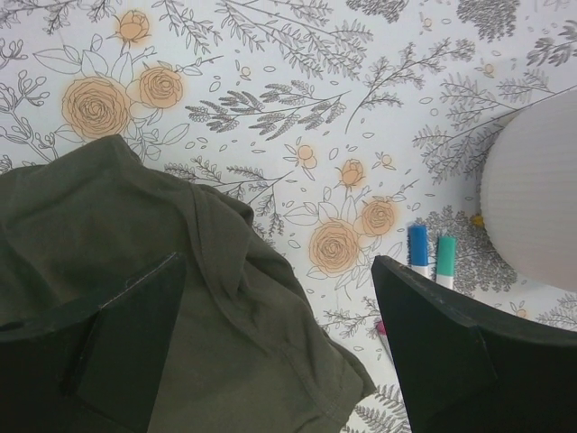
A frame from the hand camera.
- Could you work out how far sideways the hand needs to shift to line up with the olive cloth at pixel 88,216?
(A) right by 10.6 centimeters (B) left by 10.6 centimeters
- B
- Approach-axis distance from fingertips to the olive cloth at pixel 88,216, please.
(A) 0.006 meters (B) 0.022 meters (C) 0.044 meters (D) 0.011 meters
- C
